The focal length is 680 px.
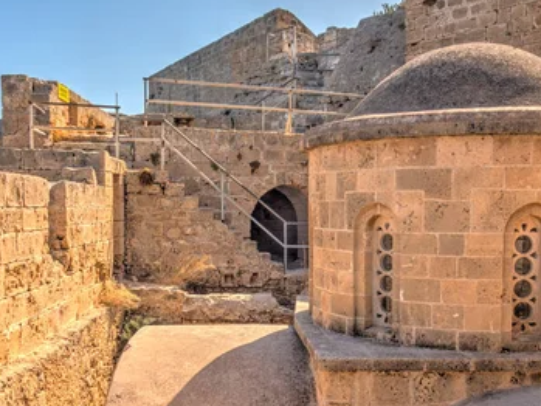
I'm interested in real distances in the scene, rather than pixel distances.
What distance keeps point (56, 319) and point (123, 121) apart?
823 cm

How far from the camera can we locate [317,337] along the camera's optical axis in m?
6.23

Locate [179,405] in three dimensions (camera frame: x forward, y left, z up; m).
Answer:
(6.19, 0.85, -1.87)

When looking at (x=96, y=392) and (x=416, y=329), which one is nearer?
(x=416, y=329)

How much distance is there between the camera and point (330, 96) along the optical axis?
1716 centimetres

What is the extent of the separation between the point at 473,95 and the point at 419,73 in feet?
2.19

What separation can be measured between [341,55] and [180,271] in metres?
9.01

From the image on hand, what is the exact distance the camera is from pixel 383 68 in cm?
1616

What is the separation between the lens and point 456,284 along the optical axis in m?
5.60

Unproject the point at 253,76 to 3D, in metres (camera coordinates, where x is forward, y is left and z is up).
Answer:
(20.16, 0.49, 3.71)

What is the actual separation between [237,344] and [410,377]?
7.85 ft

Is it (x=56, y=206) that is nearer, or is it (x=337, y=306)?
(x=337, y=306)

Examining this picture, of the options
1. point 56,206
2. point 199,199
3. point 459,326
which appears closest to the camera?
point 459,326

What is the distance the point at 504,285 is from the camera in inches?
220

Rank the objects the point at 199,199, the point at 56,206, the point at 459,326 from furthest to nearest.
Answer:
1. the point at 199,199
2. the point at 56,206
3. the point at 459,326

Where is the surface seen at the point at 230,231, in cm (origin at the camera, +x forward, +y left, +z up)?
(1202, 71, -51)

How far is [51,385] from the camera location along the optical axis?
670 cm

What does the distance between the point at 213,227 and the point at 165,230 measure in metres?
0.84

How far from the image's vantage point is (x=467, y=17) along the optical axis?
13724 millimetres

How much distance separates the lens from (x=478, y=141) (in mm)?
5578

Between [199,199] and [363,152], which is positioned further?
[199,199]

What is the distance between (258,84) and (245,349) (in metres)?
13.7

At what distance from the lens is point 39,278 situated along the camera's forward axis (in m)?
6.88
